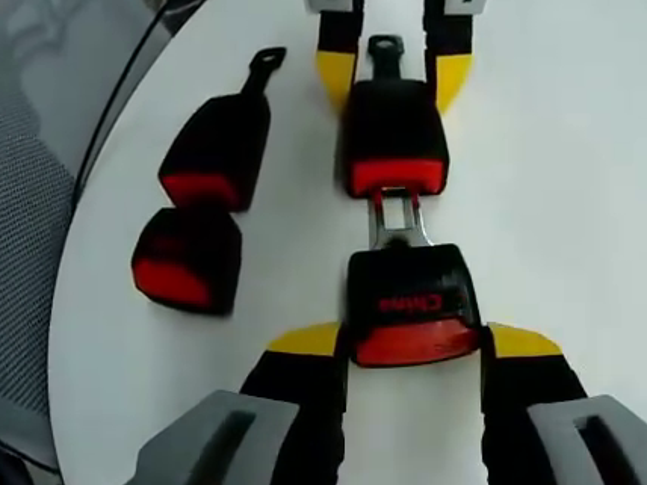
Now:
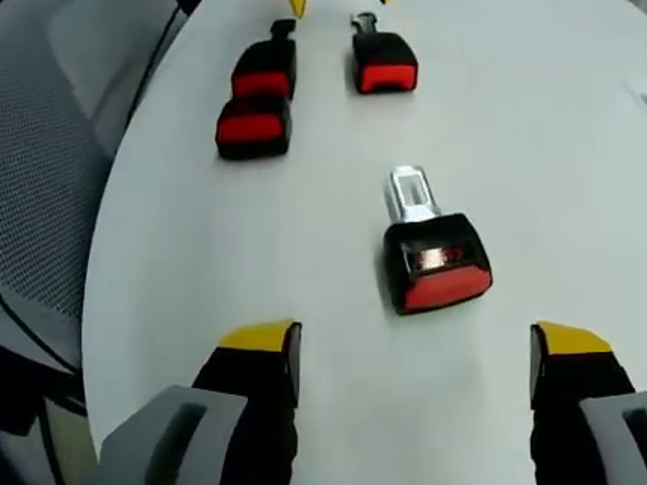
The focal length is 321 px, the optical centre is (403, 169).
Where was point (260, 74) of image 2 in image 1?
[195, 176]
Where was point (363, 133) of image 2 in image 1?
hidden
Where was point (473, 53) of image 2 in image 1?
[539, 113]
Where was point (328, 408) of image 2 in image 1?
out of view
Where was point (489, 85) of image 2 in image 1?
[560, 177]
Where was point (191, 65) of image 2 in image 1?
[149, 119]
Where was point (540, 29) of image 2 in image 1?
[620, 66]
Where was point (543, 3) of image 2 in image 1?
[617, 25]
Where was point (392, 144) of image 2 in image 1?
hidden
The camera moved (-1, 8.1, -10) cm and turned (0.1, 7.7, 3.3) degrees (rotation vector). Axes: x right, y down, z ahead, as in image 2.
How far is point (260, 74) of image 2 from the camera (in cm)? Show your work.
Match in image 1: (195, 176)
Lens distortion: too large to triangulate
Depth by eye ≈ 21.7 cm
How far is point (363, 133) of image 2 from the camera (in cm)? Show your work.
Match in image 1: hidden, so can't triangulate
Depth by eye ≈ 23.3 cm
